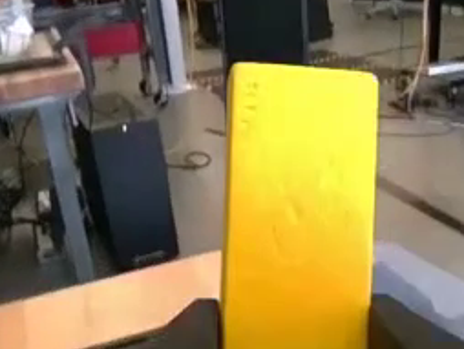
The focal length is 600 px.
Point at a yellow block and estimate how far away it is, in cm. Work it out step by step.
Pixel: (302, 170)
Endpoints: (223, 289), (369, 295)
Apparent size = sqrt((369 - 223)**2 + (295 - 289)**2) = 146 px
Actual size ~ 2.4 cm
Distance from the camera = focal length * actual size / apparent size = 600 * 2.4 / 146 = 9.9 cm
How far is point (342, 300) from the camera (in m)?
0.099
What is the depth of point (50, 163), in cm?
158.5
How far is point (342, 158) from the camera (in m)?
0.100
